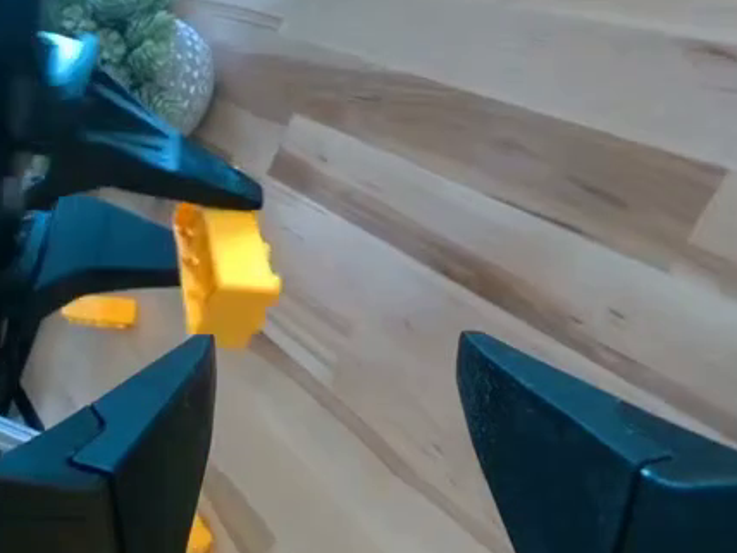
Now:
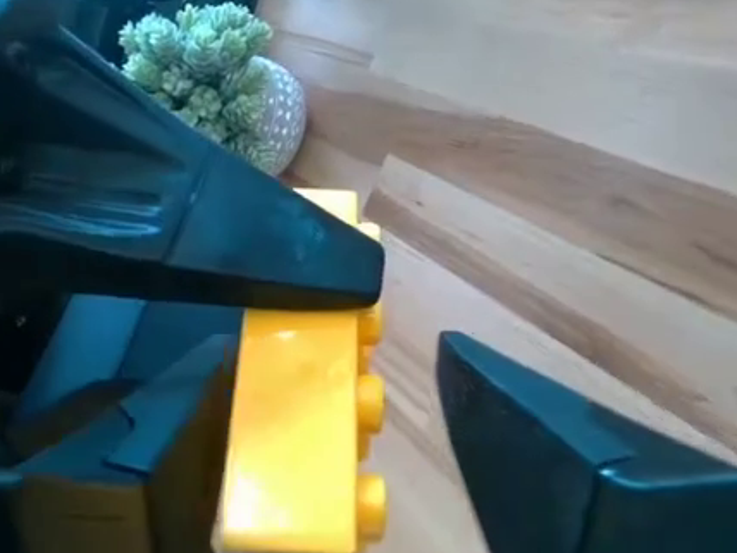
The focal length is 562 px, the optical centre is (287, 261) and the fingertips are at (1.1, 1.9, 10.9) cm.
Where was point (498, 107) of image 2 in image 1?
[400, 63]
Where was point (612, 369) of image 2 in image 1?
[496, 300]
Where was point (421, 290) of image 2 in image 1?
[326, 244]
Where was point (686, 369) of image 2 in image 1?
[563, 295]
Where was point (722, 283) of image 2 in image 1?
[595, 213]
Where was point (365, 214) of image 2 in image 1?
[271, 173]
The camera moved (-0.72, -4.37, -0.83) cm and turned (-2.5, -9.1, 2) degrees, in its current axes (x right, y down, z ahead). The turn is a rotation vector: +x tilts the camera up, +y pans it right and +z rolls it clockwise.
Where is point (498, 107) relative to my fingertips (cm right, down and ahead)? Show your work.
Match in image 1: (400, 63)
Lens distortion: small
With the camera's turn undone = (400, 63) rotated by (2.5, 9.1, -2) degrees = (492, 19)
Shift in y = 19 - 107 = -88 px
Pixels from centre = 19 - 261 = -242 px
Depth = (focal length × move down - pixels from centre × move ahead) / shift = (562 × (-4.37) - (-242) × (-0.83)) / (-88) = (-2455.94 - 200.86) / (-88) = -2656.8 / (-88) = 30.2 cm
Right of the camera = (x - centre x) × depth / focal length = (498 - 287) × 30.2 / 562 = 11.3 cm
Down from the camera = (y - centre y) × depth / focal length = (107 - 261) × 30.2 / 562 = -8.3 cm
Offset = (right, down, depth) - fingertips = (11.3, -8.3, 30.2) - (1.1, 1.9, 10.9) = (10.2, -10.2, 19.3) cm
Between the fingers? no
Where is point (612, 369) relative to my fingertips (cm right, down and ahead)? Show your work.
Match in image 1: (496, 300)
Lens distortion: small
With the camera's turn undone = (496, 300) rotated by (2.5, 9.1, -2) degrees = (605, 268)
Shift in y = 268 - 369 = -101 px
Pixels from centre = 268 - 261 = 7 px
Depth = (focal length × move down - pixels from centre × move ahead) / shift = (562 × (-4.37) - 7 × (-0.83)) / (-101) = (-2455.94 - (-5.81)) / (-101) = -2450.13 / (-101) = 24.3 cm
Right of the camera ≈ 14.2 cm
Down from the camera ≈ 4.7 cm
Offset = (right, down, depth) - fingertips = (14.2, 4.7, 24.3) - (1.1, 1.9, 10.9) = (13.1, 2.8, 13.4) cm
Between the fingers? no
